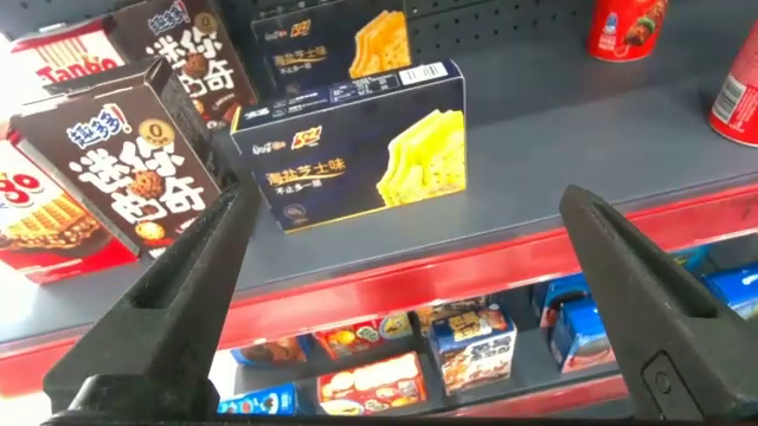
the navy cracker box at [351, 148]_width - 10.6 cm
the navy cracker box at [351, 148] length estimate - 16.2 cm
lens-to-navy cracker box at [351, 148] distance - 28.3 cm
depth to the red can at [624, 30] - 39.1 cm
